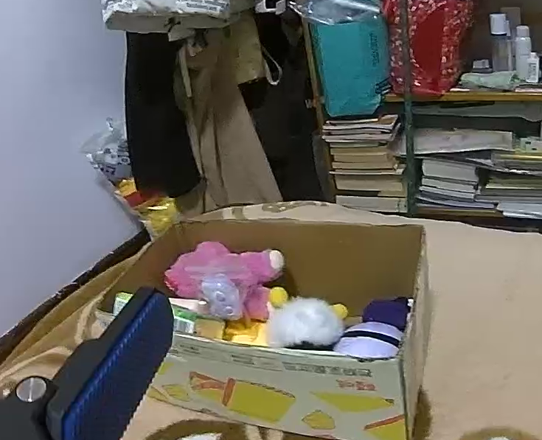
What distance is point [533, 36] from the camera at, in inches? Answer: It's roughly 39.1 in from the lens.
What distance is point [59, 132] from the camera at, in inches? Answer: It's roughly 47.4 in from the lens.
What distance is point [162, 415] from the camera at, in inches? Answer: It's roughly 15.0 in from the lens.
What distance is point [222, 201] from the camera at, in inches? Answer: It's roughly 52.5 in from the lens.
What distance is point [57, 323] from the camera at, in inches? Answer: It's roughly 24.7 in from the lens.
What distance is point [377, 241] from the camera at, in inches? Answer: It's roughly 14.7 in from the lens.
